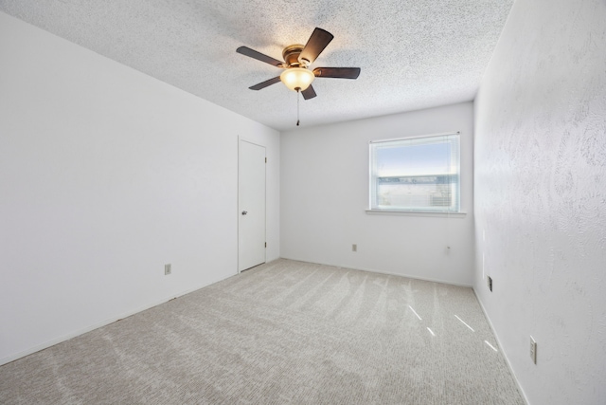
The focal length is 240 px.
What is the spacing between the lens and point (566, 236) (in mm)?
1030

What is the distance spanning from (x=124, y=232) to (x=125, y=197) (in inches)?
14.2

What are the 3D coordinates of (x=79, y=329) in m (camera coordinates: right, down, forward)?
(-2.00, 1.14, 2.16)

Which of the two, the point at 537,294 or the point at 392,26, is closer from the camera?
the point at 537,294

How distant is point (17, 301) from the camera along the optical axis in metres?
1.84

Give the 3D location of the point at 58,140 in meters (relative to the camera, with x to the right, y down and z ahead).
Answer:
(-2.07, -0.52, 2.04)

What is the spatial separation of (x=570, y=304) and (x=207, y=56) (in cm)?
298

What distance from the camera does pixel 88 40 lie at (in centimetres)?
208

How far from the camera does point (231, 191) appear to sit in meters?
3.76

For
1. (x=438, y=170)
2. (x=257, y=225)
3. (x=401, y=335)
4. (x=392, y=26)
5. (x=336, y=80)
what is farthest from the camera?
(x=257, y=225)

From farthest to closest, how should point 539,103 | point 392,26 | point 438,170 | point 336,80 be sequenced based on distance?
point 438,170
point 336,80
point 392,26
point 539,103

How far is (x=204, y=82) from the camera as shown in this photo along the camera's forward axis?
279 centimetres

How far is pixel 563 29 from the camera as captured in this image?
1.05 m

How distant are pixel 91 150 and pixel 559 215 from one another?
3363 mm

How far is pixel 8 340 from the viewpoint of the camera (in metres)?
1.80

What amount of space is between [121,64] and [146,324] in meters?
2.60

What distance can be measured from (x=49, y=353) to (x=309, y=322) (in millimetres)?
2119

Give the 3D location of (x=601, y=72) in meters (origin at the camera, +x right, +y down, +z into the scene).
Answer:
(1.02, -0.44, 0.83)

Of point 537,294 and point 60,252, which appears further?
point 60,252

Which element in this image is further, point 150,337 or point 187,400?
point 150,337

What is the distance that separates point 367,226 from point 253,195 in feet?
6.60

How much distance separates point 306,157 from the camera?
15.0 ft

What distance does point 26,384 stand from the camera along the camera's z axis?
1.60 m
